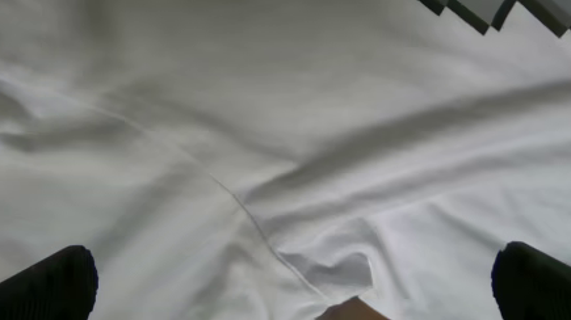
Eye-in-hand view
Q: fingertip offset to the creased T-shirt at x=290, y=87 in gripper frame? Give it in centimeters. Format: JSON Use signs: + is left and down and forward.
=> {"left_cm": 0.2, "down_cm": -0.1, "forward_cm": 10.3}
